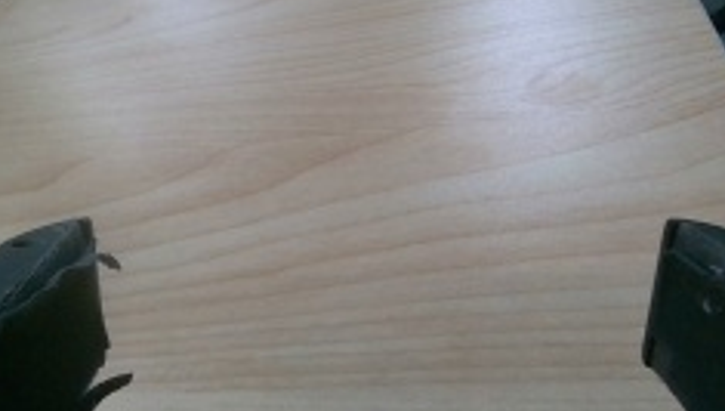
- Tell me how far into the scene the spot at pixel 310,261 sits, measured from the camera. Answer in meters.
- approx. 0.164 m
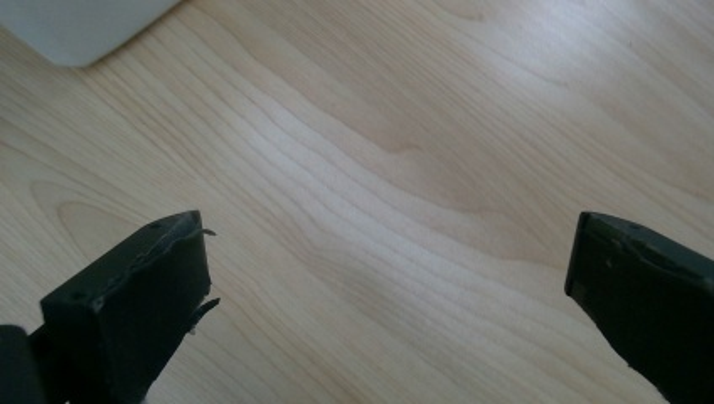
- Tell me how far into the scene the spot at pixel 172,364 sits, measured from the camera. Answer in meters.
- approx. 0.150 m
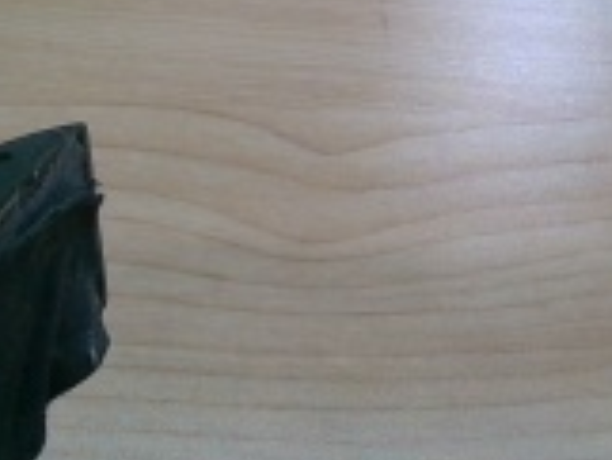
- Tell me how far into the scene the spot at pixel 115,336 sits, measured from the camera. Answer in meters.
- approx. 0.142 m
